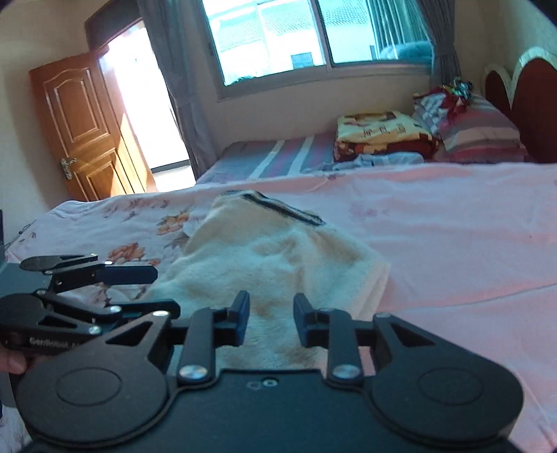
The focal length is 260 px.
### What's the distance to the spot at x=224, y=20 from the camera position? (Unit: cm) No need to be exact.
Approximately 145 cm

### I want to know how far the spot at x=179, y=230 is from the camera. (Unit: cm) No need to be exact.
Approximately 41 cm

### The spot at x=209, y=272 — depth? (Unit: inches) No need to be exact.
Approximately 9 in

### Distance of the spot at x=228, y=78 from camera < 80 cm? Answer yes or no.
No

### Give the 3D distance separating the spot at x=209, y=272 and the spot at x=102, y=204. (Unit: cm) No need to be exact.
Approximately 64 cm

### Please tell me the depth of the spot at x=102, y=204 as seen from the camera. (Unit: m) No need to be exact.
Approximately 0.65 m

